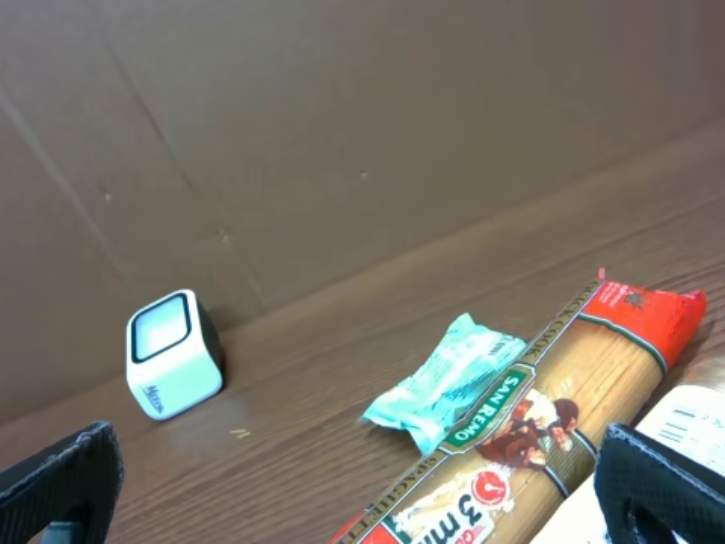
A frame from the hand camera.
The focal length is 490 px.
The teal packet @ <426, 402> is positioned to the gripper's right.
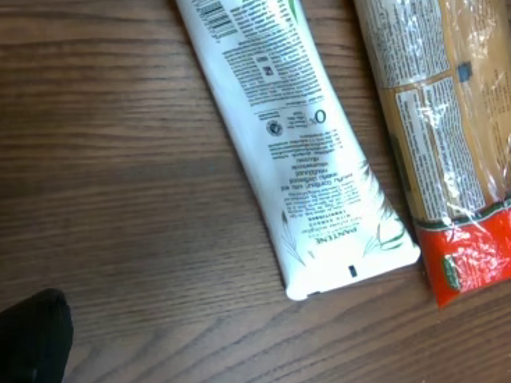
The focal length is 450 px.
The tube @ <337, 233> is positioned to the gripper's right.
